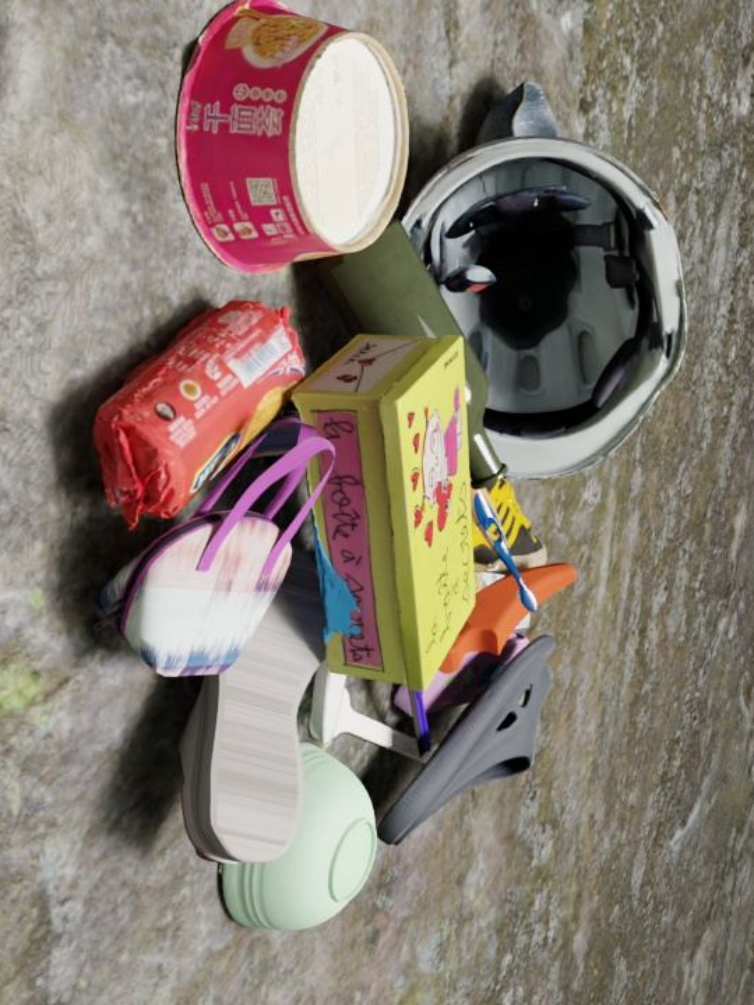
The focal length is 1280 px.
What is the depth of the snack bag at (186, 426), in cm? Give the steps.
Edges: (105, 493), (290, 311)
True size ≈ 16.0 cm
Apparent size = sqrt((290 - 105)^2 + (493 - 311)^2) = 260 px
Depth = focal length * true size / apparent size = 1280 * 16.0 / 260 = 78.8 cm
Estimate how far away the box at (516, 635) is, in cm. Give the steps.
Edges: (505, 574), (406, 716)
True size ≈ 16.8 cm
Apparent size = sqrt((505 - 406)^2 + (716 - 574)^2) = 173 px
Depth = focal length * true size / apparent size = 1280 * 16.8 / 173 = 124.3 cm
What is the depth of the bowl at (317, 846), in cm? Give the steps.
Edges: (351, 770), (243, 926)
True size ≈ 15.1 cm
Apparent size = sqrt((351 - 243)^2 + (926 - 770)^2) = 190 px
Depth = focal length * true size / apparent size = 1280 * 15.1 / 190 = 101.7 cm
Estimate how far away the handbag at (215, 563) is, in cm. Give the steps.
Edges: (129, 645), (332, 446)
True size ≈ 17.6 cm
Apparent size = sqrt((332 - 129)^2 + (645 - 446)^2) = 284 px
Depth = focal length * true size / apparent size = 1280 * 17.6 / 284 = 79.3 cm
